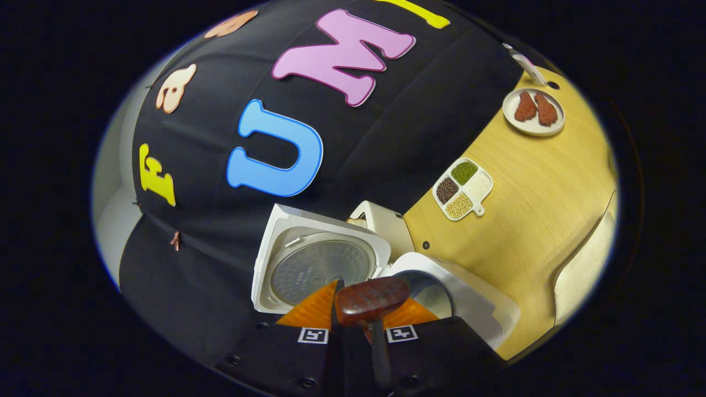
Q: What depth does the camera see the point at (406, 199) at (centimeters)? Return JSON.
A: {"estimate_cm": 64.0}
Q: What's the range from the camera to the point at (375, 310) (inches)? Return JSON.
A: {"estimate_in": 3.0}
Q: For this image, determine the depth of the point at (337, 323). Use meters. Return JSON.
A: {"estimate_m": 0.075}
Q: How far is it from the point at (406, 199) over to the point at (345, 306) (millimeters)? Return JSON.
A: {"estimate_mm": 598}
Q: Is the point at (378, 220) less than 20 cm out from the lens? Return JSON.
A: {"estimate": false}
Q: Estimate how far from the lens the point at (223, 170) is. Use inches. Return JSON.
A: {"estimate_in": 18.2}
